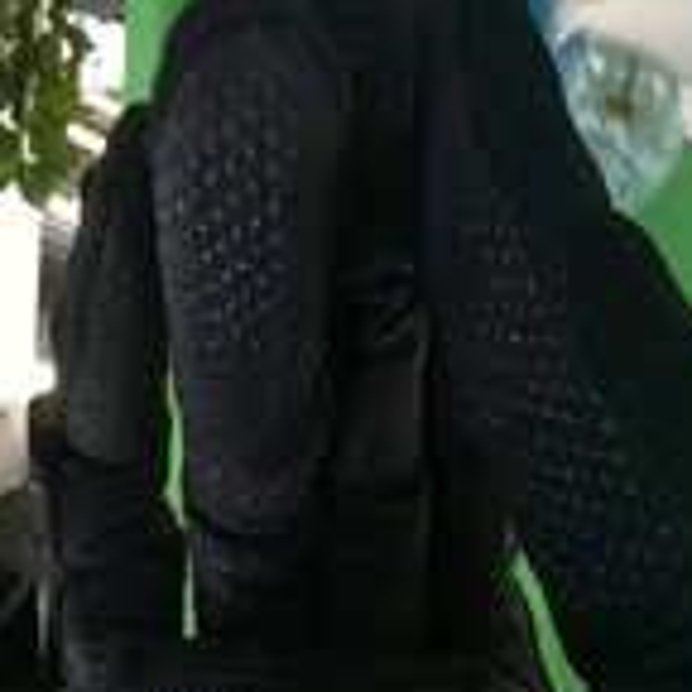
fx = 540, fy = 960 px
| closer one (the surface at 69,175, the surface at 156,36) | the surface at 156,36 |
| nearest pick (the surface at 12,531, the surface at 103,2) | the surface at 103,2 |
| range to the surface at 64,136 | 8.2 feet |
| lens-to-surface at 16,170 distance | 8.0 feet |
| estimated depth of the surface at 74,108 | 8.2 feet |
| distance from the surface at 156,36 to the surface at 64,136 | 5.3 feet |
